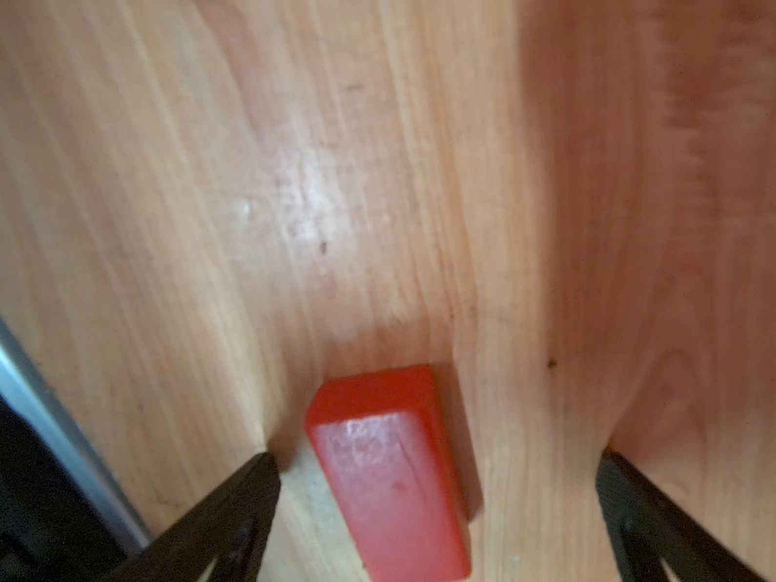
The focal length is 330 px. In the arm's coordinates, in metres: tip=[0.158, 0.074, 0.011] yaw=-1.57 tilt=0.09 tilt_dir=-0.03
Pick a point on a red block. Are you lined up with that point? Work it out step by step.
Red block: pixel (376, 432)
Spot straight below the gripper: (434, 469)
Gap right in the picture ≈ -0.013 m
Gap up in the picture ≈ 0.026 m
Picture right, in the arm's axes = (cos(yaw), sin(yaw)) = (cos(-1.57), sin(-1.57)) = (0.001, -1.000)
Picture up, in the arm's axes = (-sin(yaw), cos(yaw)) = (1.000, 0.001)
Move = gap right * picture right + gap up * picture up = -0.013 * (0.001, -1.000) + 0.026 * (1.000, 0.001) = (0.026, 0.013) m
Target = tip + move = (0.158, 0.074) + (0.026, 0.013) = (0.184, 0.087) m
Length of the move = sqrt(0.026^2 + 0.013^2) = 0.029 m
Lined up (within 0.02 m)? 0.029 >= 0.02, so no
